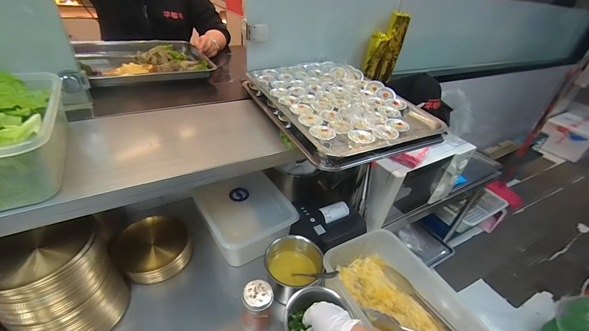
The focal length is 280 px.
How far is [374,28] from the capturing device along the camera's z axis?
100.9cm

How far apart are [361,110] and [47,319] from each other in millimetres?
753

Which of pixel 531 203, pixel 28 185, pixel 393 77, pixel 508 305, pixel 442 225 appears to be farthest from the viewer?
pixel 531 203

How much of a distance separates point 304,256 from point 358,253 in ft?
0.474

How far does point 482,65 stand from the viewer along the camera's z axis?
145.4 centimetres

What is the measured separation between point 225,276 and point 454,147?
880mm

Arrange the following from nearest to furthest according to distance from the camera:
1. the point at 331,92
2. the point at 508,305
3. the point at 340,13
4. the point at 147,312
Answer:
1. the point at 147,312
2. the point at 331,92
3. the point at 340,13
4. the point at 508,305

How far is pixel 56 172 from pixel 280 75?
592 millimetres

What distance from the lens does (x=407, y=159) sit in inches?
33.28

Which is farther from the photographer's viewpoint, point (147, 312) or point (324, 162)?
point (147, 312)

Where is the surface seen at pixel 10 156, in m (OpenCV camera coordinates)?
(-0.370, -0.012, 0.359)

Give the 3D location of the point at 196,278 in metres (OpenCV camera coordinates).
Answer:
(-0.250, 0.289, 0.701)

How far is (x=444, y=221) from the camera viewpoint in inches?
73.43

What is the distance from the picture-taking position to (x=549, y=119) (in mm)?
1686

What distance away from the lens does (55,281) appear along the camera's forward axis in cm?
46.8

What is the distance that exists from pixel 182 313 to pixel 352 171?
0.587 m

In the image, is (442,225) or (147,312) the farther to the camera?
(442,225)

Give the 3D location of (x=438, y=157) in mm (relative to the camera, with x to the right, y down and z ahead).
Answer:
(516, -29, 986)

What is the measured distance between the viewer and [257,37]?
79.6 cm

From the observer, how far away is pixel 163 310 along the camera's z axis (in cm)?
62.6

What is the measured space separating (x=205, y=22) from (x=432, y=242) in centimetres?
174.7

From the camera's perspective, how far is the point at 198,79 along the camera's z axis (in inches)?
35.91

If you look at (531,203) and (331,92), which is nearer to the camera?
(331,92)
